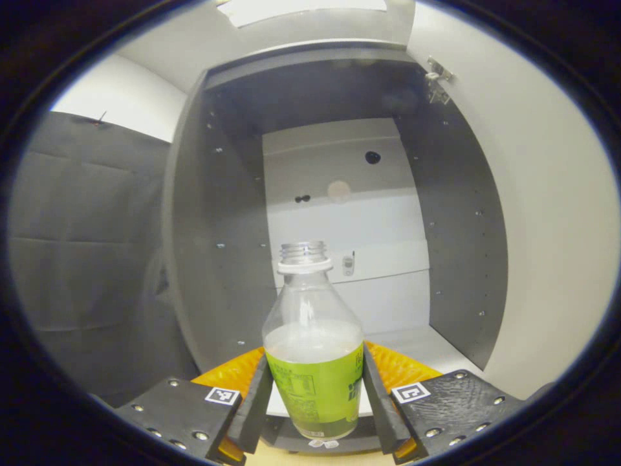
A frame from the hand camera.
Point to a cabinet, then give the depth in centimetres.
column 218, row 259, 27.4 cm
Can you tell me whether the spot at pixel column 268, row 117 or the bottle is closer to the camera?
The bottle
